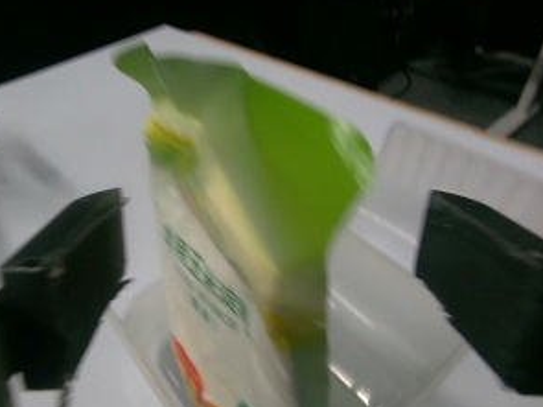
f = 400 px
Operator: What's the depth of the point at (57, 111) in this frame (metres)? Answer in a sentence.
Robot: Measured from the camera, the point at (57, 111) is 0.521 meters away.
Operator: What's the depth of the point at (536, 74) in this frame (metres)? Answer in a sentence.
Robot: Measured from the camera, the point at (536, 74) is 1.492 meters away.
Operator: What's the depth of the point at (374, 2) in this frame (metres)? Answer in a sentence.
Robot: Measured from the camera, the point at (374, 2) is 1.585 meters away.
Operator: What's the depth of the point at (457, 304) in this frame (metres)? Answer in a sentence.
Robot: Measured from the camera, the point at (457, 304) is 0.087 meters away.
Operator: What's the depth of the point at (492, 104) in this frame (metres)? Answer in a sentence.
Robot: Measured from the camera, the point at (492, 104) is 1.715 meters away.
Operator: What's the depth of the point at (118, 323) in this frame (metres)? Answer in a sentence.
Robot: Measured from the camera, the point at (118, 323) is 0.279 meters away.
